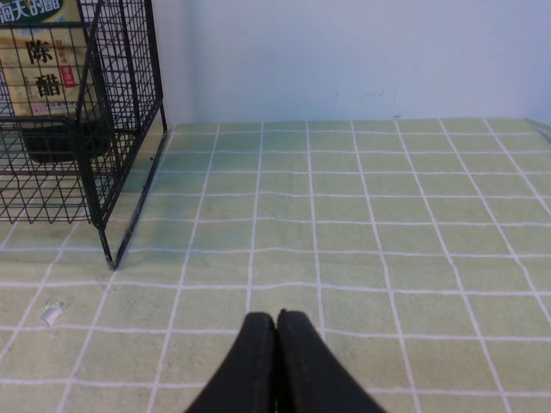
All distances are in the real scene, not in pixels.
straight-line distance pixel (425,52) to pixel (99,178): 14.3 in
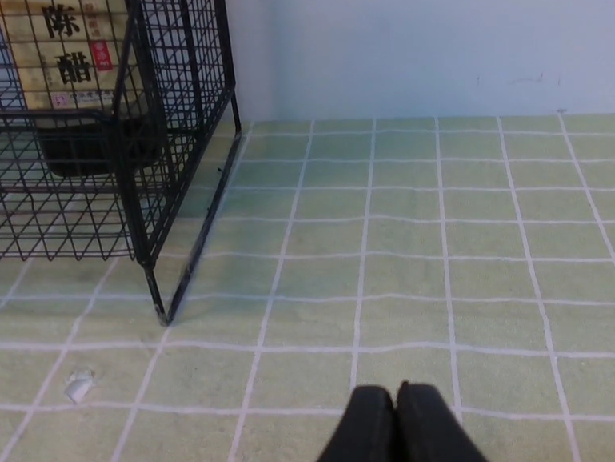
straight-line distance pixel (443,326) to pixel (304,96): 10.8 in
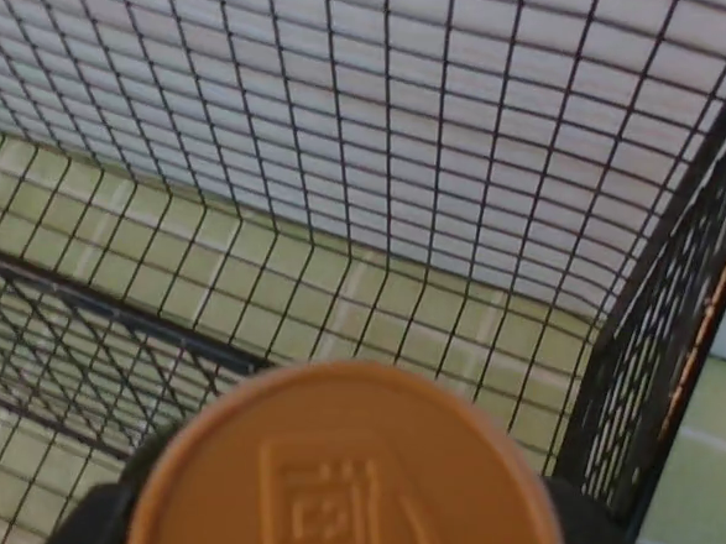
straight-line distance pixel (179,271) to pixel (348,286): 2.5 in
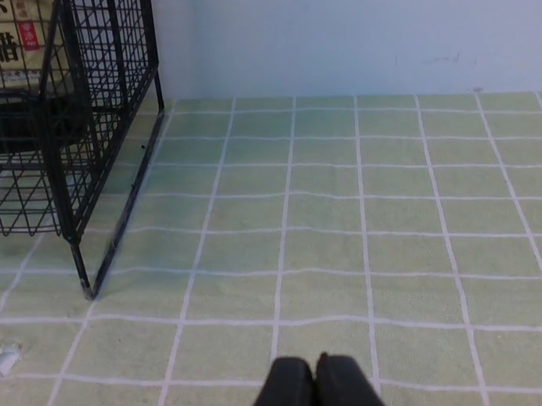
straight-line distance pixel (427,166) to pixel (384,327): 6.7 in
